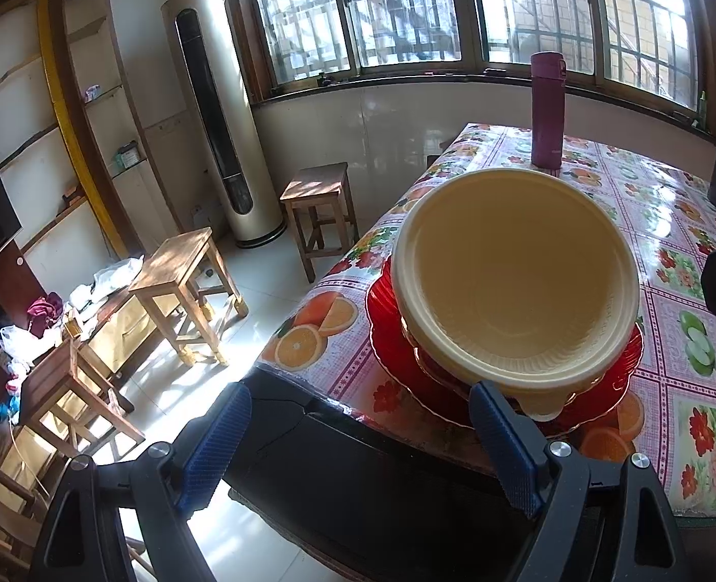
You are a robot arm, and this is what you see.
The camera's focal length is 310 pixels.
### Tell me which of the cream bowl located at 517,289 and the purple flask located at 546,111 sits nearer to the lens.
The cream bowl.

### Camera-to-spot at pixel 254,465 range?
Approx. 7.0 in.

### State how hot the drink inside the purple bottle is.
Can't tell from the photo.

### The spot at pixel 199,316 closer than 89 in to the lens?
Yes.

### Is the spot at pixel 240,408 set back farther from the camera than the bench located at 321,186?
No.

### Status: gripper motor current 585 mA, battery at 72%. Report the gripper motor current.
585 mA

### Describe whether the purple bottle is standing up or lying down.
The purple bottle is standing upright.

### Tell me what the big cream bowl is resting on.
The cream bowl is resting on a red dish with a wavy edge.

